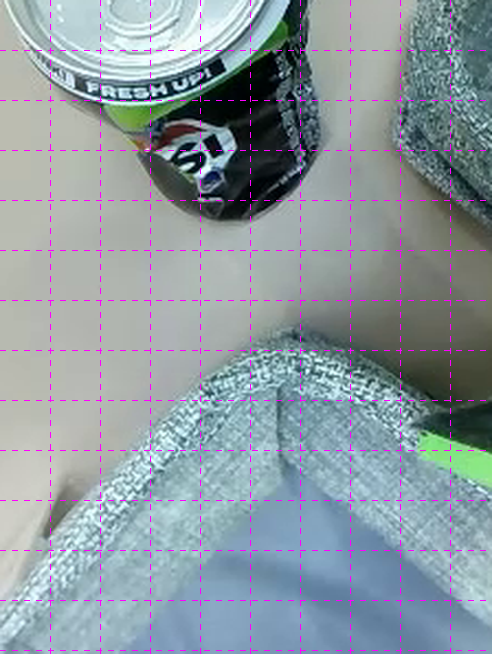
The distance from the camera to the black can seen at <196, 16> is 13 centimetres.
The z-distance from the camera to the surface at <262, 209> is 26 centimetres.
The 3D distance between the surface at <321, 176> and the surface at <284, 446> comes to 9 centimetres.
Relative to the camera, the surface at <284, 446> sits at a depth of 24 centimetres.
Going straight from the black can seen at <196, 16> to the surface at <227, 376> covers 7 centimetres.
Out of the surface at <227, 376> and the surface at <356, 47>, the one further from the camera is the surface at <356, 47>.
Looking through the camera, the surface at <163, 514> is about 22 centimetres away.
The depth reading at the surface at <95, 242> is 26 centimetres.
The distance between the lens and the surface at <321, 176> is 26 centimetres.
